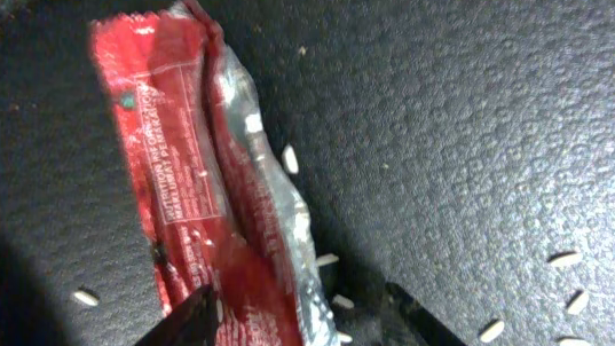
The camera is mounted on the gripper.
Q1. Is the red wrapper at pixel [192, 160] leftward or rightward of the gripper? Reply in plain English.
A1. With respect to the fingers, the red wrapper at pixel [192, 160] is located on the left.

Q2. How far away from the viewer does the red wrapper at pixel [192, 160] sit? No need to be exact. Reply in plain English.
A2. In camera coordinates, the red wrapper at pixel [192, 160] has a depth of 9 cm.

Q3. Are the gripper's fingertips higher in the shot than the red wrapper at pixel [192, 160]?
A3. No.

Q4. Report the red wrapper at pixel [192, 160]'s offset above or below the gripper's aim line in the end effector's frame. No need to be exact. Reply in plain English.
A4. Aligning the fingers with the red wrapper at pixel [192, 160], as seen in the wrist camera, takes a vertical move of 4 cm up.

